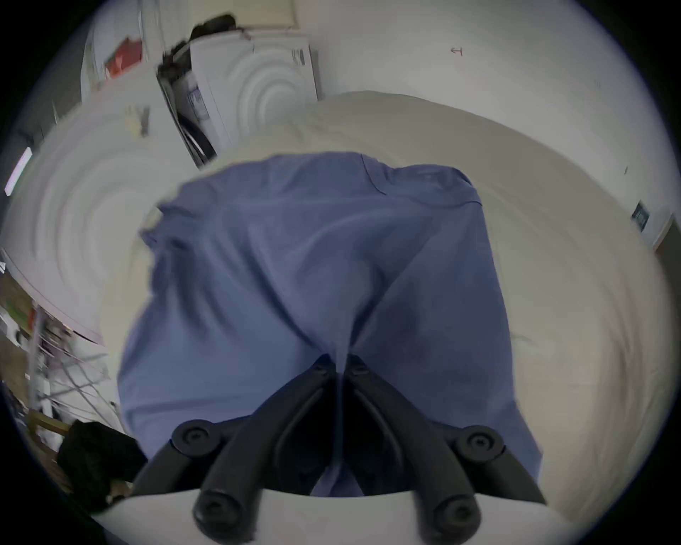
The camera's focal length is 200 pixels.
Q1. Please tell me the depth of the spot at (206,355) as seen from the camera.
A1. 12.7 centimeters

Q2. Please tell me the depth of the spot at (185,334) as seen from the camera.
A2. 13.4 centimeters

Q3. Please tell me the depth of the spot at (486,187) as seen from the camera.
A3. 19.6 centimeters

Q4. Please tell me the depth of the spot at (424,161) as seen from the camera.
A4. 23.4 centimeters

Q5. Please tell me the depth of the spot at (480,406) as seen from the camera.
A5. 9.2 centimeters

Q6. Please tell me the depth of the spot at (211,276) as seen from the camera.
A6. 16.5 centimeters

